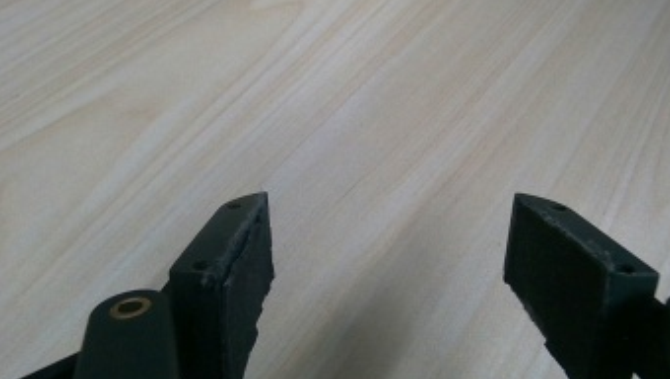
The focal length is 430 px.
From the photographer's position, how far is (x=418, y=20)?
0.626ft

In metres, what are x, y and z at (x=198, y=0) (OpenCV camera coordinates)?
(-0.059, -0.081, 0.187)

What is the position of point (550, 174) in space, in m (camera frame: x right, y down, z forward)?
(0.083, -0.006, 0.161)

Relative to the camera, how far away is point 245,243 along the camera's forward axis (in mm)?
81

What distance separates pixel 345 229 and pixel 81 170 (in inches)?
3.67

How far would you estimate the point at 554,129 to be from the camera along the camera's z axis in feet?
0.559

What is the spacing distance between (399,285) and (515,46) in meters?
0.122

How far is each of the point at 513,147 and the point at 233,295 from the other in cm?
13.2

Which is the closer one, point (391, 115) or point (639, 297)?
point (639, 297)

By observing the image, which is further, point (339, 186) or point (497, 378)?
point (339, 186)

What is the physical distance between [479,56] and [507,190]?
0.064 m

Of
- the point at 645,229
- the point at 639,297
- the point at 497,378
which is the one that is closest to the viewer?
the point at 639,297

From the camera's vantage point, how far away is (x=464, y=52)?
0.185 metres

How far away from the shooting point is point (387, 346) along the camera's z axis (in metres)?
0.132

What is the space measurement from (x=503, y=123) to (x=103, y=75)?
0.157 metres

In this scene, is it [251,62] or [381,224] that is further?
[251,62]

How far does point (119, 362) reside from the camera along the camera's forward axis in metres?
0.057

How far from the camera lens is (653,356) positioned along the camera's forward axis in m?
0.065

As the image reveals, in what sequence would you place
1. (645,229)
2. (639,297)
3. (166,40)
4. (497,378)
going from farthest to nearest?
(166,40) → (645,229) → (497,378) → (639,297)

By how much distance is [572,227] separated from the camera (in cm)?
8.1

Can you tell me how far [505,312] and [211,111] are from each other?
127 mm

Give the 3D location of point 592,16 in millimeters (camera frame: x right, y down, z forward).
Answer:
(123, -82, 199)

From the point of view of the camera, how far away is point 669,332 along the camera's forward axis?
6.2 centimetres
